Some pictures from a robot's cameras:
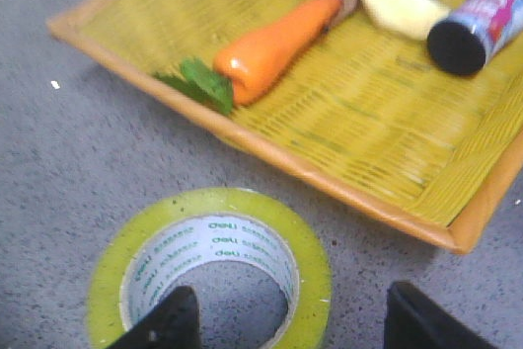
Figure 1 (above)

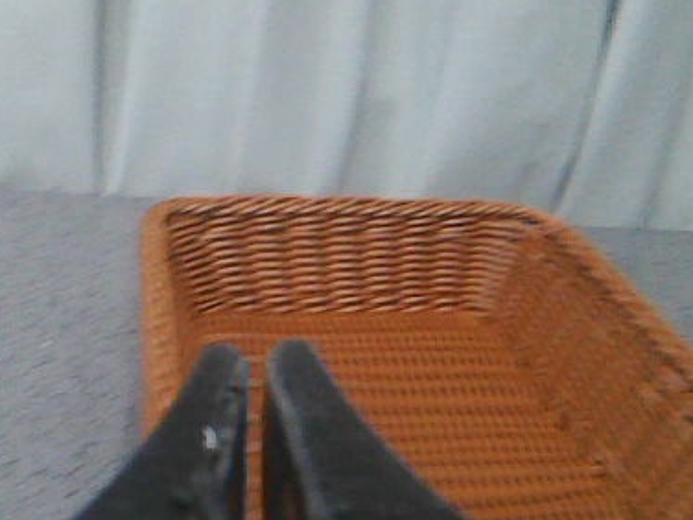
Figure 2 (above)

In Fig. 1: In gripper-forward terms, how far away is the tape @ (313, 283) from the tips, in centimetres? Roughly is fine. Counting only the direction the gripper points, the tape @ (313, 283) is ahead of the jaw tips by 10 centimeters.
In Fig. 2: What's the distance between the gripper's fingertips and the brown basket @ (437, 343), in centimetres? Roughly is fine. The distance separating the brown basket @ (437, 343) from the fingertips is 39 centimeters.
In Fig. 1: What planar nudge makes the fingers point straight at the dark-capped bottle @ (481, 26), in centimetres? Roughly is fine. For the TCP to aim directly at the dark-capped bottle @ (481, 26), the required in-plane correction is 14 centimeters to the right and 7 centimeters up.
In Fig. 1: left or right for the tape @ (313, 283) To center on the tape @ (313, 283), the arm must translate right.
